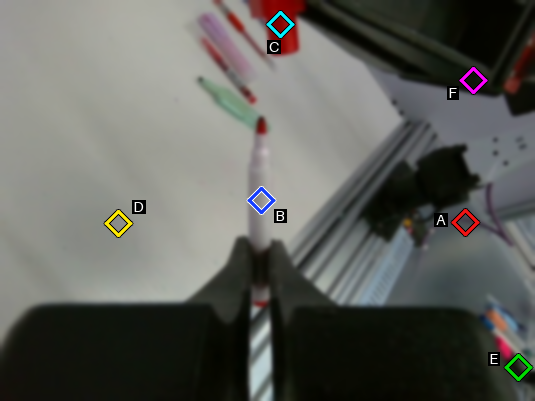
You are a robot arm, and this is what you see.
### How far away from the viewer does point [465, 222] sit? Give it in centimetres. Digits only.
71.5

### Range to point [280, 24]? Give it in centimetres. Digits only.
9.0

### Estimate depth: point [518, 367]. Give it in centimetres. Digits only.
59.1

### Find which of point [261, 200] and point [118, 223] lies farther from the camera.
point [118, 223]

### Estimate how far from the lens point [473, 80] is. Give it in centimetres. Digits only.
10.3

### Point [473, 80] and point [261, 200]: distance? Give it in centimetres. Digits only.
8.0

